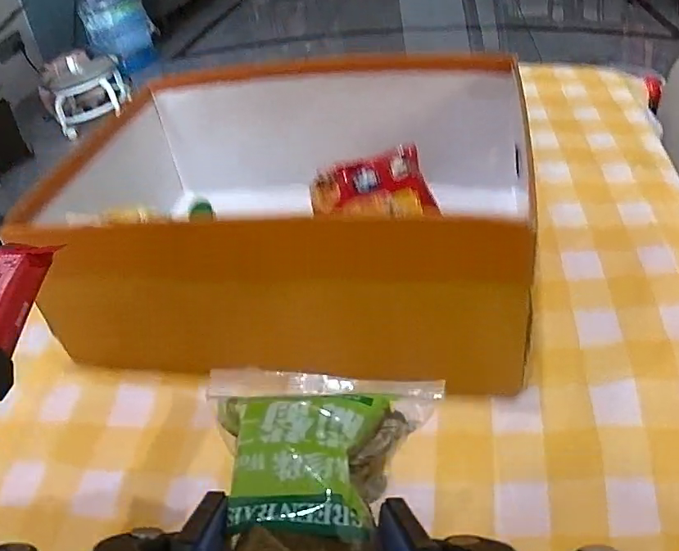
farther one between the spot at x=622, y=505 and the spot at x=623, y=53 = spot at x=623, y=53
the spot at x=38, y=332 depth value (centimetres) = 43.0
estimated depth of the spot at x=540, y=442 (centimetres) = 29.7
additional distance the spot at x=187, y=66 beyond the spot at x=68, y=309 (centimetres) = 194.6
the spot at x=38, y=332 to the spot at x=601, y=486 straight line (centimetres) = 39.9
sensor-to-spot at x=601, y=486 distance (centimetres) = 27.0
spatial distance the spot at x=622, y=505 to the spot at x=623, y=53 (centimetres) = 207.2
